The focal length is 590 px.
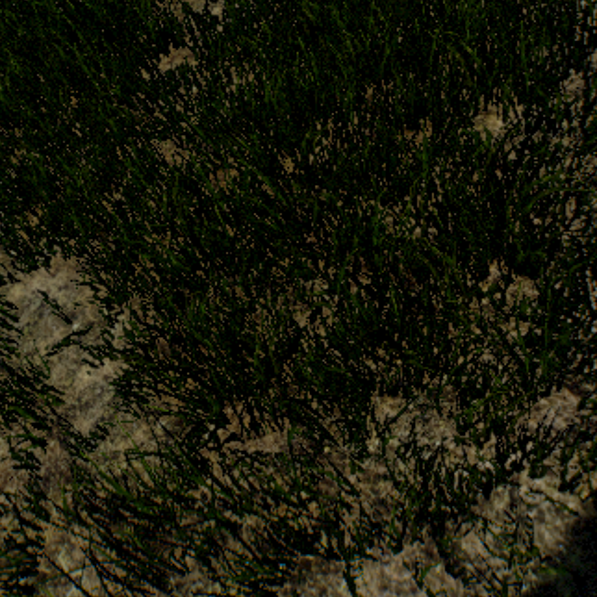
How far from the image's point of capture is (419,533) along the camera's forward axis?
9.41ft

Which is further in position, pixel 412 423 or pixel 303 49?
pixel 303 49

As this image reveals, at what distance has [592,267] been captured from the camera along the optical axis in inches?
129

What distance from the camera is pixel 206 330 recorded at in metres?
3.22

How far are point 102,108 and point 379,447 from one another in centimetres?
348

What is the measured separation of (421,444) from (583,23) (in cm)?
289

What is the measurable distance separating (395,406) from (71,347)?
213cm

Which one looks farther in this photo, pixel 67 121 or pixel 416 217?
pixel 67 121

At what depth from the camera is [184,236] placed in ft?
12.8

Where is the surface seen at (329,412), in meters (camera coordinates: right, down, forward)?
(0.15, 0.57, 3.36)

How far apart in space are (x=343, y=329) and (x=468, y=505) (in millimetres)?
950

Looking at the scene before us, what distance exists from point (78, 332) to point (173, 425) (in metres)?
0.87

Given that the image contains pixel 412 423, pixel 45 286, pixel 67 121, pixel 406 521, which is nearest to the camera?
pixel 406 521

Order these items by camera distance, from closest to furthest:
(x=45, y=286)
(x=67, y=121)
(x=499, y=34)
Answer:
(x=499, y=34)
(x=45, y=286)
(x=67, y=121)

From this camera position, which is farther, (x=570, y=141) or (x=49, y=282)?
(x=49, y=282)

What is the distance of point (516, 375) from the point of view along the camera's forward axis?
9.52 ft

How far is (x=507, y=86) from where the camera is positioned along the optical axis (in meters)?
3.64

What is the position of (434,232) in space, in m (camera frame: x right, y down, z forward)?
(0.79, -0.41, 3.51)

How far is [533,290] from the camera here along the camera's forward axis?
11.0 ft

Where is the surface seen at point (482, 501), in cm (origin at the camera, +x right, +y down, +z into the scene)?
(84, 89, 301)

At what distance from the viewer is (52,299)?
3972mm

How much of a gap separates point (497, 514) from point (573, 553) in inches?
12.5

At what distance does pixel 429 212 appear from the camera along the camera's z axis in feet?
11.1
